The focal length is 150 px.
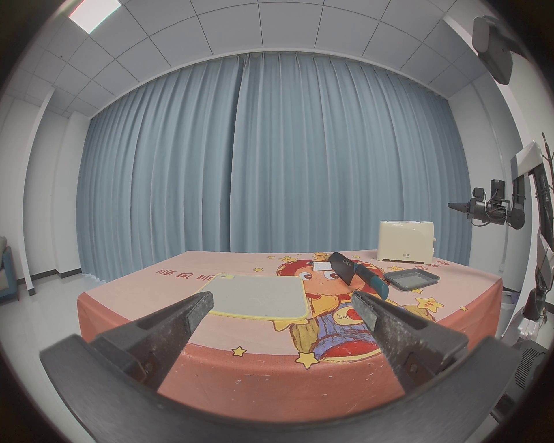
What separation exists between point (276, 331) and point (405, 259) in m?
0.554

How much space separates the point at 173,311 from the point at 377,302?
11.4 centimetres

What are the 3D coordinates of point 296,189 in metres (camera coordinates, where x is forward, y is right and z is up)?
(1.210, 0.157, 0.252)

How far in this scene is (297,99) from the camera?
119.3cm

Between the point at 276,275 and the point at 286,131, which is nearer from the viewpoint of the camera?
the point at 276,275

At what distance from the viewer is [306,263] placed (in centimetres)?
56.5

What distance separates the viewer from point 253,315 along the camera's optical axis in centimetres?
24.7

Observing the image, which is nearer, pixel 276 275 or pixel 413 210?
pixel 276 275

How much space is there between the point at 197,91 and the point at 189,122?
405 mm

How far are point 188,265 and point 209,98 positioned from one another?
159.7 cm

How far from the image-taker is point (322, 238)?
121.5cm

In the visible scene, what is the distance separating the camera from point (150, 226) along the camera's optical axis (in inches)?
48.44

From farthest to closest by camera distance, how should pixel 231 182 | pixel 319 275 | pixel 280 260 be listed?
1. pixel 231 182
2. pixel 280 260
3. pixel 319 275

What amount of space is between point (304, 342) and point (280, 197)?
108.9cm

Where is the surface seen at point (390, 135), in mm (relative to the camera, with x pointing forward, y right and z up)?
(1192, 1158, 868)

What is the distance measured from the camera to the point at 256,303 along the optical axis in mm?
290

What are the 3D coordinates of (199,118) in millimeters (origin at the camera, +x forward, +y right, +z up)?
(1211, -763, 1001)

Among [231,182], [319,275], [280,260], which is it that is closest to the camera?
[319,275]

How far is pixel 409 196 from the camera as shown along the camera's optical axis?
47.21 inches

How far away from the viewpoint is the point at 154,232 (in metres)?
1.242

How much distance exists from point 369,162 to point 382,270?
1.157 m

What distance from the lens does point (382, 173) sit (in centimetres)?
121.2

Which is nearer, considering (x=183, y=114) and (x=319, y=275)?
(x=319, y=275)
